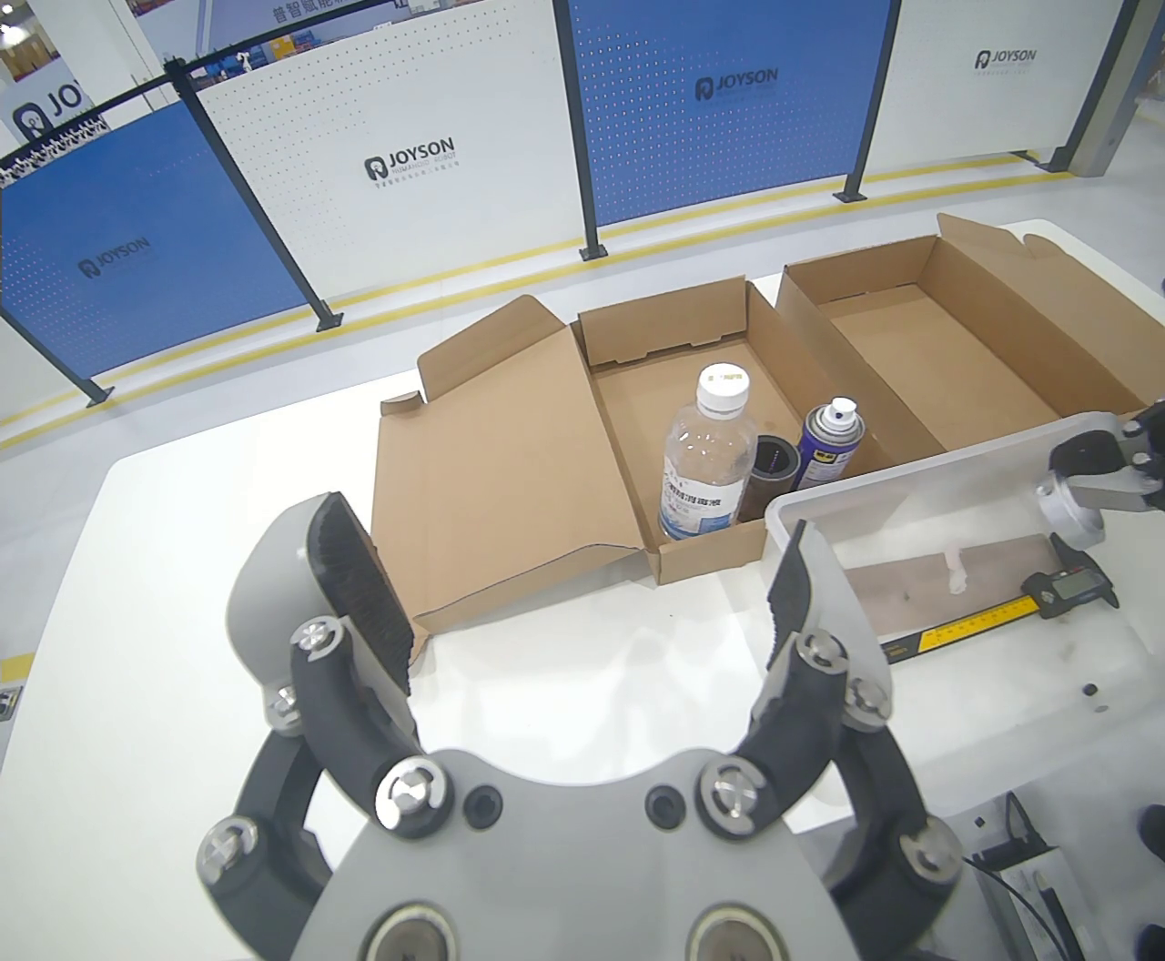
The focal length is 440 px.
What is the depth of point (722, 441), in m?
0.280
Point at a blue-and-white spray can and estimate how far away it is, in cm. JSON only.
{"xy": [831, 435], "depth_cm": 33.2}
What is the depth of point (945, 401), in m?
0.449
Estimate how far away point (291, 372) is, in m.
2.143
